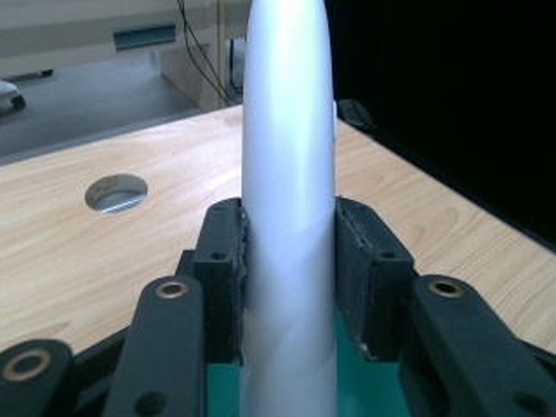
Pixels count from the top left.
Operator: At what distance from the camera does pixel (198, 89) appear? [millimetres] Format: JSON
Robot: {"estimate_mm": 1536}
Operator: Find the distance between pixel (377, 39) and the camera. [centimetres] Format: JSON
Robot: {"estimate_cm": 122.9}
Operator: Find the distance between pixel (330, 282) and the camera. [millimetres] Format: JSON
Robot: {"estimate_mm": 96}
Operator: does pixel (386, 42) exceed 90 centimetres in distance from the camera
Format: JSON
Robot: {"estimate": true}
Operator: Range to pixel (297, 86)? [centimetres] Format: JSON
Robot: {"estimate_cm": 9.5}
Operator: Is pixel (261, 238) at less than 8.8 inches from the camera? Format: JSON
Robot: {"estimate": true}
